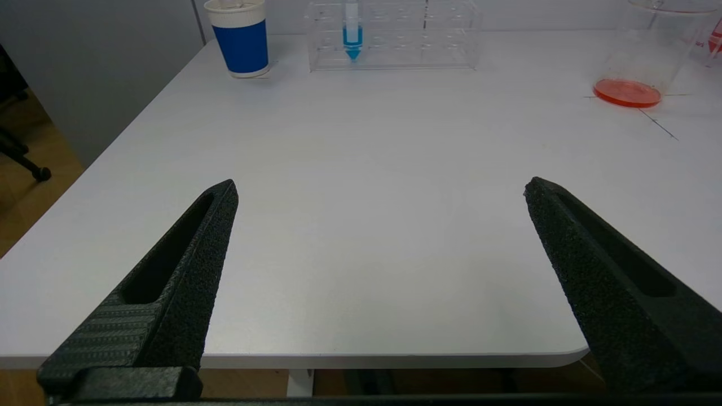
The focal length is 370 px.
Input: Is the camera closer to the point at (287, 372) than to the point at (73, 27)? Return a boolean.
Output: True
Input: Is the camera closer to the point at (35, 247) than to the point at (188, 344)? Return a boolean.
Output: False
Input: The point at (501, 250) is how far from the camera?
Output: 27.1 cm.
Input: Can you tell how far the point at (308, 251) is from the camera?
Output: 27.8 cm.
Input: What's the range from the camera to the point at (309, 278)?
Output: 25.9 cm.
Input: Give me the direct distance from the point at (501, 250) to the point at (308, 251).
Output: 14.5 cm.
